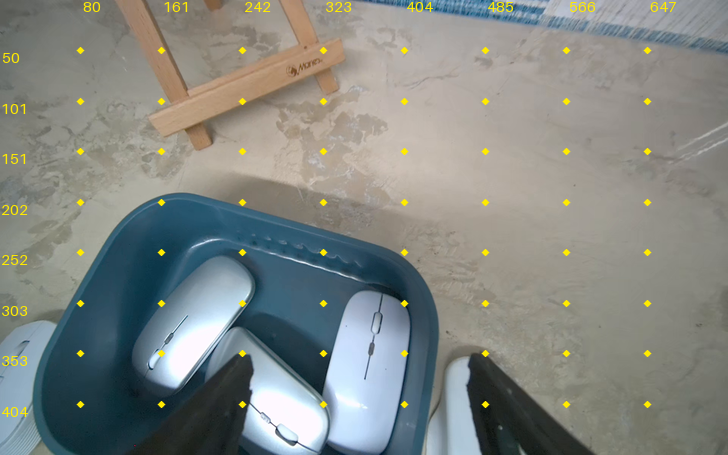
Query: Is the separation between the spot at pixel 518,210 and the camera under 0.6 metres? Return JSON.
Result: {"result": true}
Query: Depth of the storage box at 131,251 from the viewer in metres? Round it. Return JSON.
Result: {"result_m": 0.20}
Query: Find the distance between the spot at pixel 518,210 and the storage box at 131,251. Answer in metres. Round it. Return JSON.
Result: {"result_m": 0.35}
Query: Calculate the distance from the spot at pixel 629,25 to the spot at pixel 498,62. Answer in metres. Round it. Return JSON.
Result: {"result_m": 0.19}
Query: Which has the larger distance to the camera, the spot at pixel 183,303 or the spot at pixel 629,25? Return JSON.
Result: {"result": "spot at pixel 629,25"}
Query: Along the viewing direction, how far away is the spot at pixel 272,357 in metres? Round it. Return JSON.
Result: {"result_m": 0.19}
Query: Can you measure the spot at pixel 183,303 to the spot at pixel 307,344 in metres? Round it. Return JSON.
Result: {"result_m": 0.11}
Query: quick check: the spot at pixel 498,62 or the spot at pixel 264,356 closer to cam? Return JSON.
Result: {"result": "spot at pixel 264,356"}
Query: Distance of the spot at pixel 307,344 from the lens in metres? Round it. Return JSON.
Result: {"result_m": 0.22}
